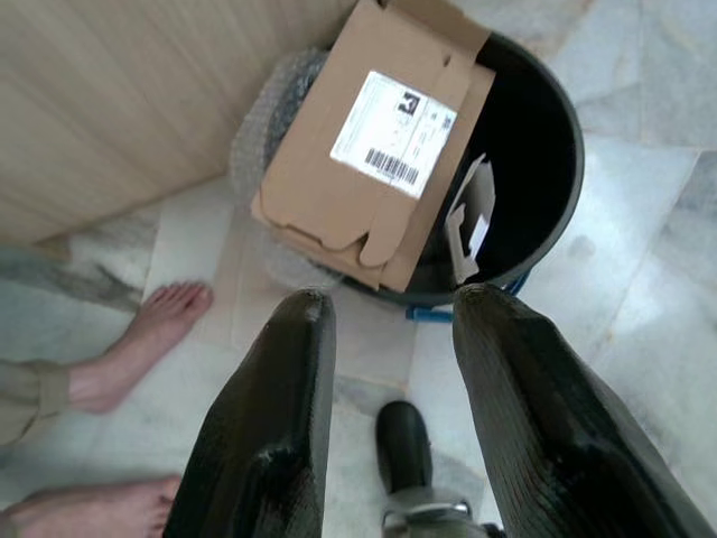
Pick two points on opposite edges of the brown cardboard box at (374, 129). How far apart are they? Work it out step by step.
Actual span ≈ 15.7 cm
Edge pixels: (306, 99), (457, 166)
Apparent span = √((457 − 306)² + (166 − 99)²) = 165 px
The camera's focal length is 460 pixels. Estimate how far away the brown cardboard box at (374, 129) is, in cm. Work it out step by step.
Depth = focal length × actual span / apparent span = 460 × 15.7 / 165 = 43.8 cm
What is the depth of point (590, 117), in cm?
75.4
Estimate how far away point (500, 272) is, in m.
0.43
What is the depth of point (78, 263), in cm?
75.3
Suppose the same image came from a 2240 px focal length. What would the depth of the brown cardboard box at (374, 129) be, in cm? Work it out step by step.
Depth = focal length × actual span / apparent span = 2240 × 15.7 / 165 = 213.1 cm
